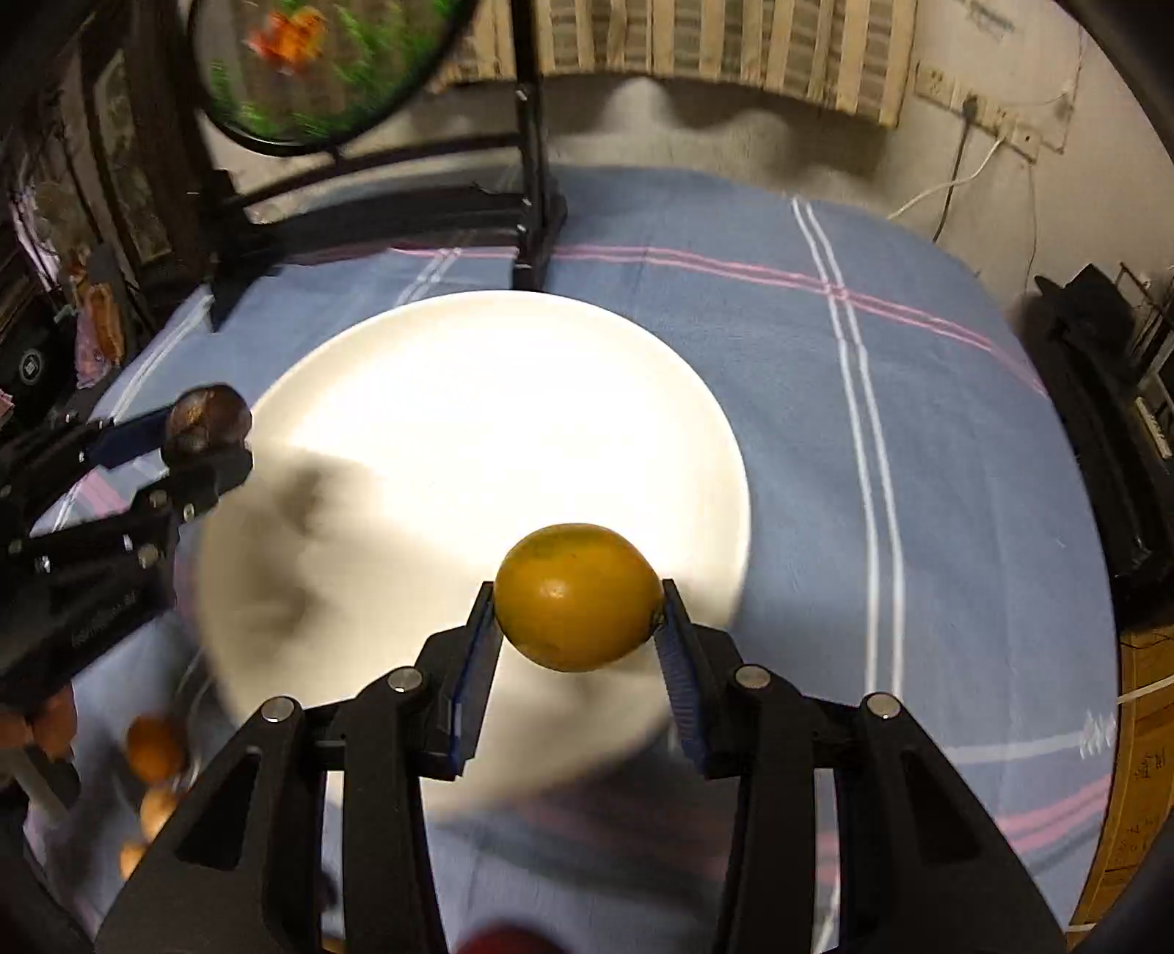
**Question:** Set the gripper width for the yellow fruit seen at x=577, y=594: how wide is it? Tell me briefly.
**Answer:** Around 39 millimeters across.

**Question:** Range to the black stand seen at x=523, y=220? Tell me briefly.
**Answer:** Looks like 281 millimeters.

